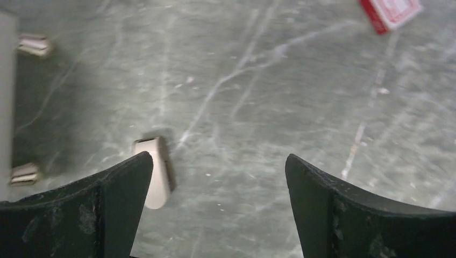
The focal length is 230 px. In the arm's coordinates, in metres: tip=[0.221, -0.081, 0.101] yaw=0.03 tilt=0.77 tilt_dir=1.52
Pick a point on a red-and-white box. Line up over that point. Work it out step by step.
Red-and-white box: at (390, 13)
Where the gripper would land: (215, 135)
Error right in the image ≈ 0.166 m
Error up in the image ≈ 0.121 m
Image right, in the arm's axes = (cos(yaw), sin(yaw)) = (cos(0.03), sin(0.03)) = (1.000, 0.030)
Image up, in the arm's axes = (-sin(yaw), cos(yaw)) = (-0.030, 1.000)
Move = error right × image right + error up × image up = 0.166 × (1.000, 0.030) + 0.121 × (-0.030, 1.000) = (0.162, 0.126) m
Target = tip + move = (0.221, -0.081) + (0.162, 0.126) = (0.383, 0.045) m
Distance to move = √(0.162² + 0.126²) = 0.205 m
Lined up already (within 0.02 m)? 0.205 ≥ 0.02, so no
